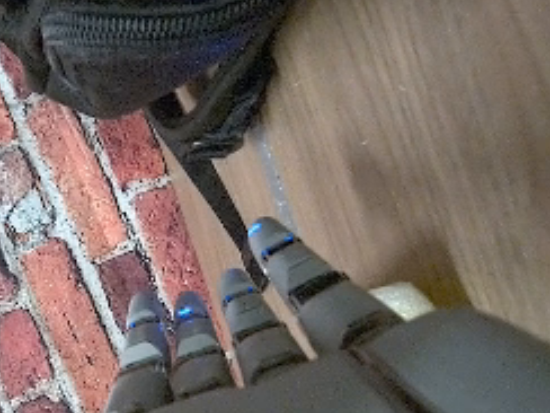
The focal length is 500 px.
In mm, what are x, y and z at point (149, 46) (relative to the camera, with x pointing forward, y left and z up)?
(120, 30, 35)

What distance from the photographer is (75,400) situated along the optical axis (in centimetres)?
50.3

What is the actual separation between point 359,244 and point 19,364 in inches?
16.41

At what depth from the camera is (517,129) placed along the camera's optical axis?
0.531 feet

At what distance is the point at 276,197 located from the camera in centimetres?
31.3

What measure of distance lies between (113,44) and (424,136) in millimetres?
114

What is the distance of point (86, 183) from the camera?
1.762 ft

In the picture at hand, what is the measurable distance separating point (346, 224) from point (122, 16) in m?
0.160

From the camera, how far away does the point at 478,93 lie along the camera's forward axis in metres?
0.169

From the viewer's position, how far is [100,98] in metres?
0.184

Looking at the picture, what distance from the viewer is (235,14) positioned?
0.120m

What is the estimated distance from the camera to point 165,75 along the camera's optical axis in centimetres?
15.3

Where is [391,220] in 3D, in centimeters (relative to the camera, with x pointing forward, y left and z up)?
(22.3, -4.3, -0.6)

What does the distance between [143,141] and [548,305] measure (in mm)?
463

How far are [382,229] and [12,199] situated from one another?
0.429m

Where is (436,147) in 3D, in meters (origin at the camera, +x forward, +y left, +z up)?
(0.190, -0.049, 0.016)

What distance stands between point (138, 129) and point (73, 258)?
0.154 metres

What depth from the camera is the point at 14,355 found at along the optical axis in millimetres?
486
